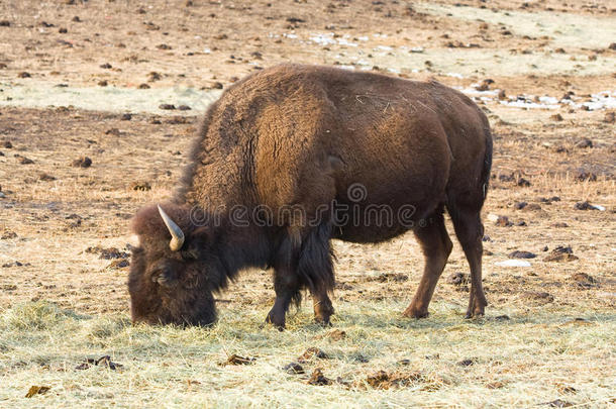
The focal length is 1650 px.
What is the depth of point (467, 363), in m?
11.383
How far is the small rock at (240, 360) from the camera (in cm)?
1128.1
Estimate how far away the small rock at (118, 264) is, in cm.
1926.6
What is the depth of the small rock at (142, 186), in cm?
2728.1
